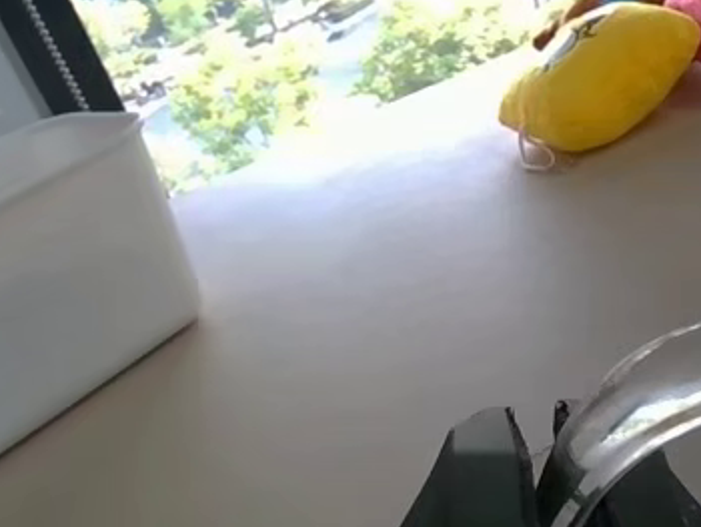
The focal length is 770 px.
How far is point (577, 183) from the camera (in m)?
0.358
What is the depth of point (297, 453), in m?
0.257
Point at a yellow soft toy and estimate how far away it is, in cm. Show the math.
Position in the image: (611, 63)
Opposite edges: (542, 144), (661, 8)
Apparent size = sqrt((661 - 542)^2 + (144 - 8)^2) = 181 px
Real size: about 8.2 cm
Depth = focal length * real size / apparent size = 770 * 8.2 / 181 = 34.9 cm
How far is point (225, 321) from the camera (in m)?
0.353
